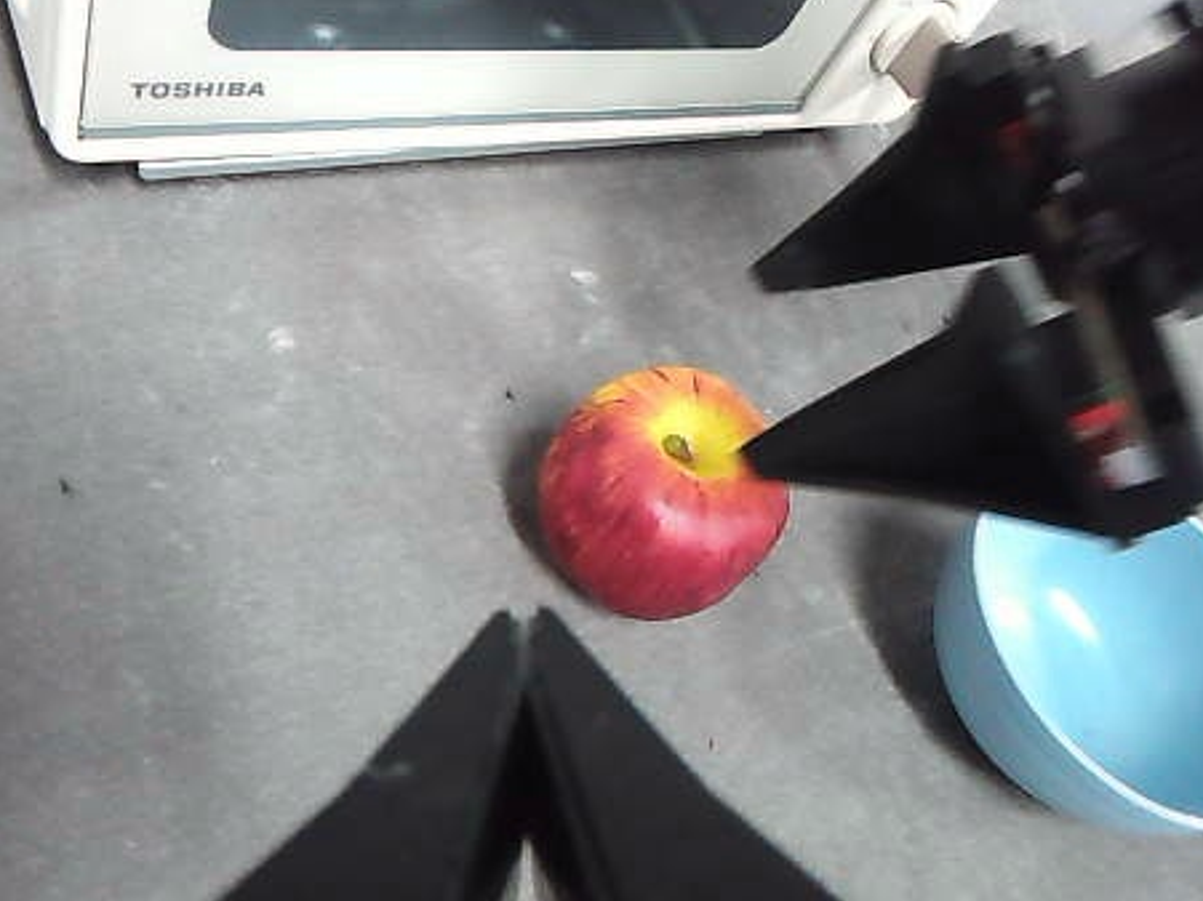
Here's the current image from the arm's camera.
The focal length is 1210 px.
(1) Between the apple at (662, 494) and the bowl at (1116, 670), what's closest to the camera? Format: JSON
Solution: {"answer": "apple"}
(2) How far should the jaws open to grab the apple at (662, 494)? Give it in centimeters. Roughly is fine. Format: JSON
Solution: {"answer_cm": 8}
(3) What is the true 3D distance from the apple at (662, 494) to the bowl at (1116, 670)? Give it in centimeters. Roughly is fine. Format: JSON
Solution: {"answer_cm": 20}
